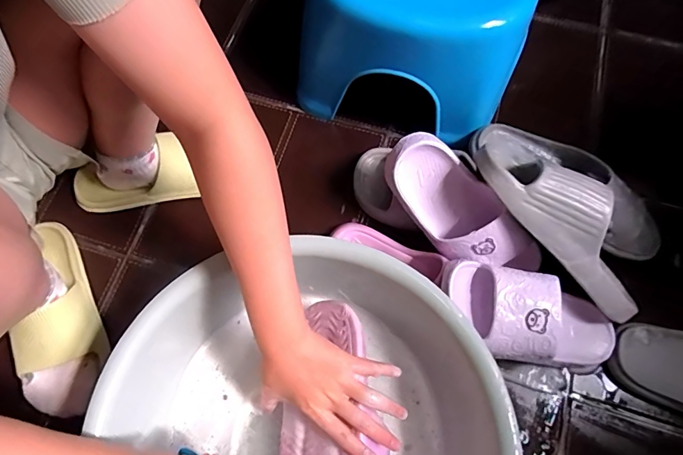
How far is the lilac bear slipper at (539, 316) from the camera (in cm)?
47.1
